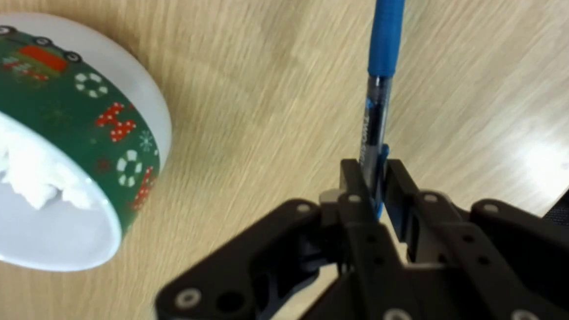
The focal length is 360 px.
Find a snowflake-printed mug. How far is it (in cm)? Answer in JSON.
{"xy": [76, 97], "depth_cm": 14.6}
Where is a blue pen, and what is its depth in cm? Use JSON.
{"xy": [379, 72], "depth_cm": 13.8}
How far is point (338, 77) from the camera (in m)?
0.199
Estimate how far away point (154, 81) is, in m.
0.199
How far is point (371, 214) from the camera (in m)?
0.118
